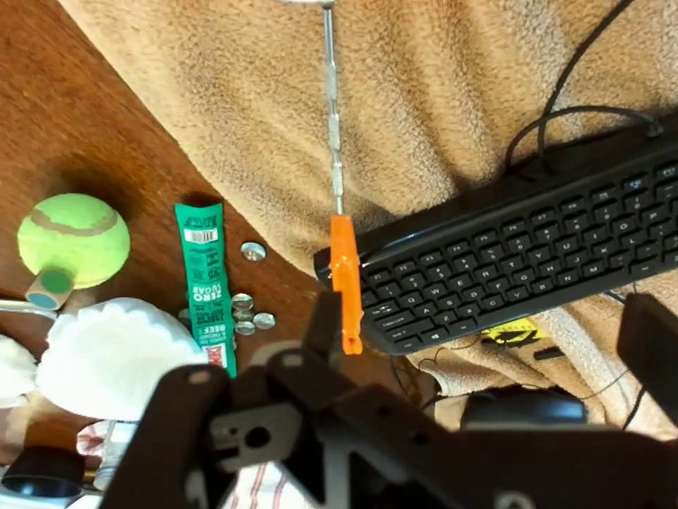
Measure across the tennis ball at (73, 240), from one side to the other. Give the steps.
Actual size ≈ 5.0 cm
Opposite edges: (63, 269), (90, 196)
Size in pixels = sqrt((90 - 63)^2 + (269 - 196)^2) = 78 px
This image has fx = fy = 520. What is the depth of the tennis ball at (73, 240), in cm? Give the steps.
Distance from the camera = focal length * actual size / size in pixels = 520 * 5.0 / 78 = 33.3 cm
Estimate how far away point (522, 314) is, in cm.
41.0
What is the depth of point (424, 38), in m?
0.275
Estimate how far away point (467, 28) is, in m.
0.274
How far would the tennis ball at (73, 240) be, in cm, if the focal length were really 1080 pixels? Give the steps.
Distance from the camera = focal length * actual size / size in pixels = 1080 * 5.0 / 78 = 69.2 cm
